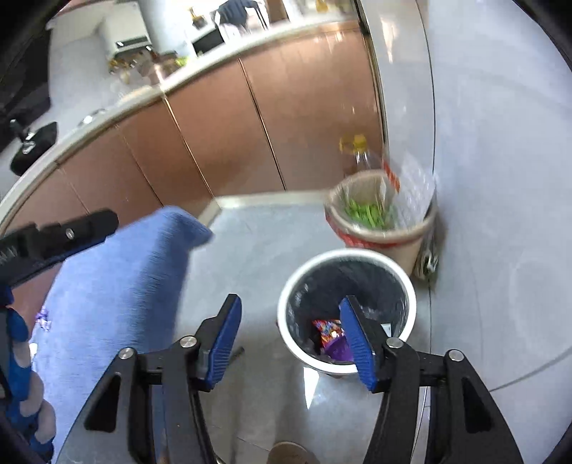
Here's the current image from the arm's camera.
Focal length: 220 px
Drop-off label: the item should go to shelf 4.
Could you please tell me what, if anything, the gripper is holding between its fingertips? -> The gripper doesn't appear to be holding anything, as the space between its blue-tipped fingers looks empty.
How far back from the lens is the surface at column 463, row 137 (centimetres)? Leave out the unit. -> 27.7
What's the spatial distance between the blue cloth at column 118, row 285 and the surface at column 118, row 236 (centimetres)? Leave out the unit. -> 17.4
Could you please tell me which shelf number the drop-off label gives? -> The label gives shelf 4.
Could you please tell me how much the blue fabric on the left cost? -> I'm sorry, but I can't tell its price from a photo.
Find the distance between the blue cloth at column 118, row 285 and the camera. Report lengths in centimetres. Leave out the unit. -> 23.9
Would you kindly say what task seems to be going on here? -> The exact task isn't clear from a single photo, but the open gripper is facing a bin with some items in it, so it may be about to pick something up or drop something in.
